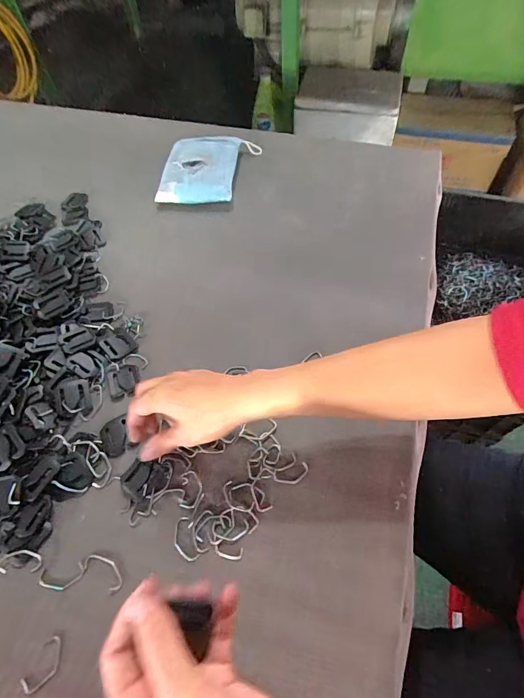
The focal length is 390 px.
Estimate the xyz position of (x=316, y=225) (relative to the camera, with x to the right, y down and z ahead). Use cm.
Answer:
(8.2, -18.8, 58.5)

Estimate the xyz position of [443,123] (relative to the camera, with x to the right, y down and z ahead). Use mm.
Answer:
(765, -952, 1630)

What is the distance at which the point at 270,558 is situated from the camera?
326 millimetres

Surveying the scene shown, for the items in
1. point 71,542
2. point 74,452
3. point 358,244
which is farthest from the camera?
point 358,244

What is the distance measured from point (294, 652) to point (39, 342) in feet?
1.34

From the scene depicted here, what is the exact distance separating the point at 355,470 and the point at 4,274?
513 millimetres

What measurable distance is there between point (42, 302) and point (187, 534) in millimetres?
333

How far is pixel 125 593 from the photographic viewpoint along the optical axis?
0.32 meters

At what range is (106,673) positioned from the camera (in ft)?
0.67

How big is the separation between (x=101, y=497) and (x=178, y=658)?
20.7cm

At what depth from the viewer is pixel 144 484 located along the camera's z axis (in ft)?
1.20

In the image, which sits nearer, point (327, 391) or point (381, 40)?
point (327, 391)

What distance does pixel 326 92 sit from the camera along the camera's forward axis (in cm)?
158.7

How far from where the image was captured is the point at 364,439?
0.39 meters

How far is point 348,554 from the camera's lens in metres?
0.33

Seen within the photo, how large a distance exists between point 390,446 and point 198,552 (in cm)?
20.4

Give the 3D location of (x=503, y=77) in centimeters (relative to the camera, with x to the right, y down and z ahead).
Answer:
(109.3, -123.0, 174.6)

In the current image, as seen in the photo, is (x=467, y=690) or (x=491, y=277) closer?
(x=467, y=690)

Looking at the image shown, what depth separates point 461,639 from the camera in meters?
0.41

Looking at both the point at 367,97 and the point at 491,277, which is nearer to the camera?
the point at 491,277

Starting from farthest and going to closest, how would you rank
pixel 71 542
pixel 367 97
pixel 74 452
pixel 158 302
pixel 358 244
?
pixel 367 97 > pixel 358 244 > pixel 158 302 > pixel 74 452 > pixel 71 542

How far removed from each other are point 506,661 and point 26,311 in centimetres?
65.1

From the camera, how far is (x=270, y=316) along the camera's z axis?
1.606ft
